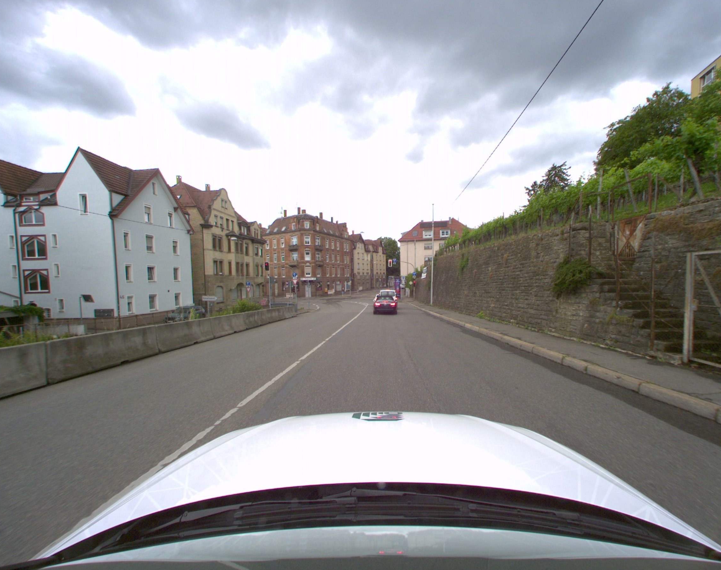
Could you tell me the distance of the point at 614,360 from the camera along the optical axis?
5.73 metres

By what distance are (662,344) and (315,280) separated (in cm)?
6933

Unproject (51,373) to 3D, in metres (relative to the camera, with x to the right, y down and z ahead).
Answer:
(-6.02, 1.72, 6.24)

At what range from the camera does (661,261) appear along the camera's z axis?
712 centimetres

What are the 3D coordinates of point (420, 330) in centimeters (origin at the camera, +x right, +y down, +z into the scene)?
(249, 185, 1253)

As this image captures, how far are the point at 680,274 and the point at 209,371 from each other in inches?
410

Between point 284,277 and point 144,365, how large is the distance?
70.0m

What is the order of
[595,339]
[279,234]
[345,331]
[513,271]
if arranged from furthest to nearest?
[279,234] → [513,271] → [345,331] → [595,339]

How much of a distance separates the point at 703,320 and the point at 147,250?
1479 inches

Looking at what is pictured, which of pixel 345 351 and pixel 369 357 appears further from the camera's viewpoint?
pixel 345 351

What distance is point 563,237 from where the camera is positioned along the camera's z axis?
969cm

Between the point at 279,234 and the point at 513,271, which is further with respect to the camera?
the point at 279,234

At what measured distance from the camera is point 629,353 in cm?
614

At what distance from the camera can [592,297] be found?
7.82 meters

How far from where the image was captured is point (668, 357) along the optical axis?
5511mm

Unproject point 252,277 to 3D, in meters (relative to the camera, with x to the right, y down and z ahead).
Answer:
(-18.00, -1.14, 52.55)

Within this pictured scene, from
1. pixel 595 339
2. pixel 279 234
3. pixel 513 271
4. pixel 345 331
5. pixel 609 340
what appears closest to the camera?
pixel 609 340

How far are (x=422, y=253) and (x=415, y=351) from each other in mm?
64883

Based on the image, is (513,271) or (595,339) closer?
(595,339)

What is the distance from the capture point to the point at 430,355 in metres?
7.37

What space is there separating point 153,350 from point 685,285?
13293mm

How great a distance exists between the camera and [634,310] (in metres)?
6.51

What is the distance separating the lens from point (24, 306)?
2515 centimetres
